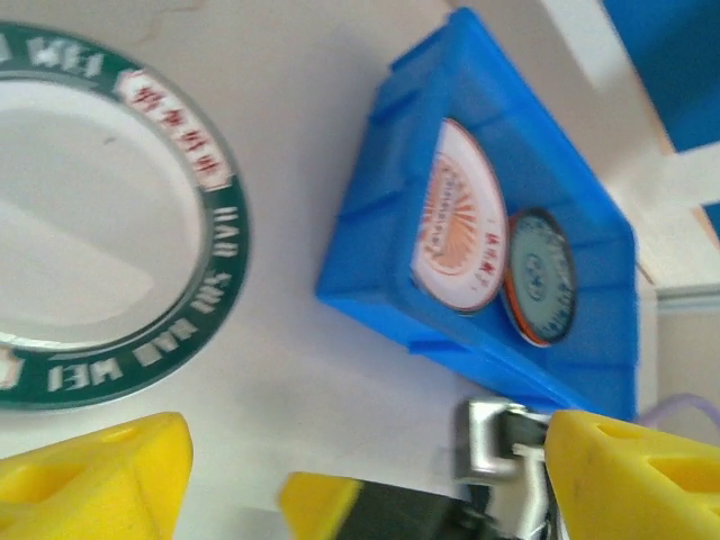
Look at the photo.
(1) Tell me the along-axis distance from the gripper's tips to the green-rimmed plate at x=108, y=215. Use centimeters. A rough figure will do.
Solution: roughly 15 centimeters
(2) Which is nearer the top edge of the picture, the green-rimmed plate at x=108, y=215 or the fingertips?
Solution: the green-rimmed plate at x=108, y=215
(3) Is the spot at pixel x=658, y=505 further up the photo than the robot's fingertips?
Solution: no
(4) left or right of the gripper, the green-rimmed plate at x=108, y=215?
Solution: left
